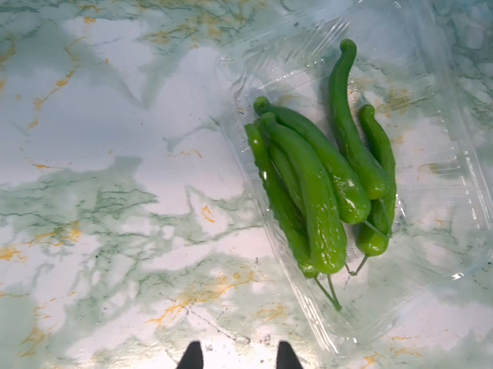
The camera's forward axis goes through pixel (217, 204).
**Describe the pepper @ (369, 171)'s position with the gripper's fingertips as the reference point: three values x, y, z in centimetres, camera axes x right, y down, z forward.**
(9.0, -6.3, 10.0)

